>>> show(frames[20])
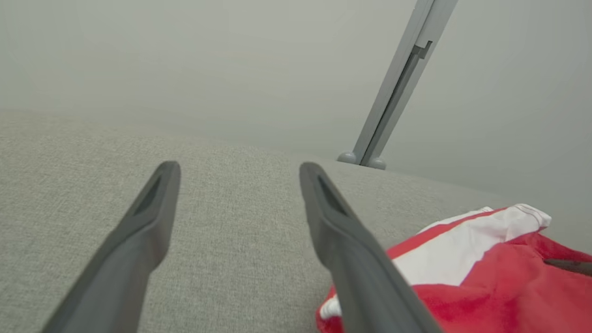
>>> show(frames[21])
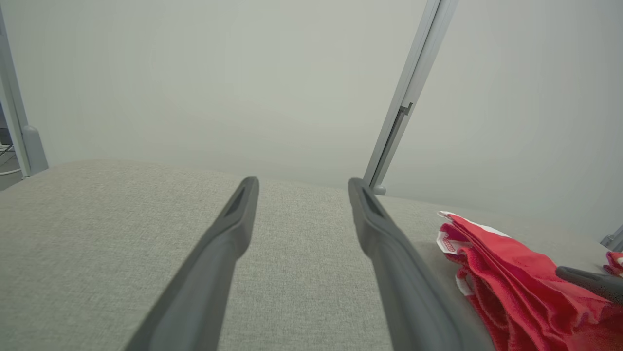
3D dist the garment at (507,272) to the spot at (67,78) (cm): 97.4
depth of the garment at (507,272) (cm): 21.2
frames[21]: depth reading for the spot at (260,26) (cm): 56.1
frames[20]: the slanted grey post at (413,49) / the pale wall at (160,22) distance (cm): 49.9
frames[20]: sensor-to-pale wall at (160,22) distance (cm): 56.8
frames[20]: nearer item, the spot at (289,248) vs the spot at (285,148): spot at (289,248)
